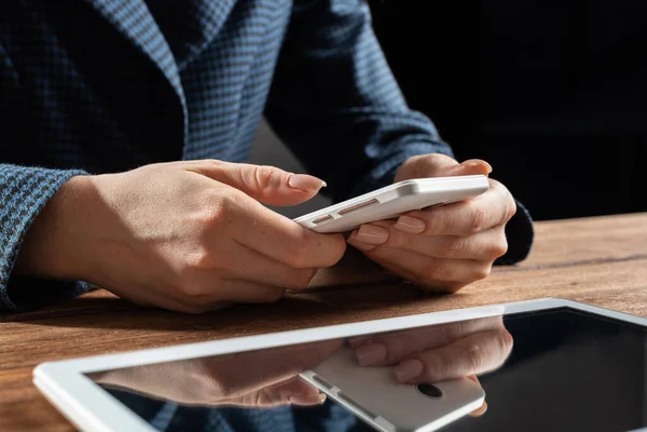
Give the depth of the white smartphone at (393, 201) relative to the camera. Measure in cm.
59.2 centimeters.
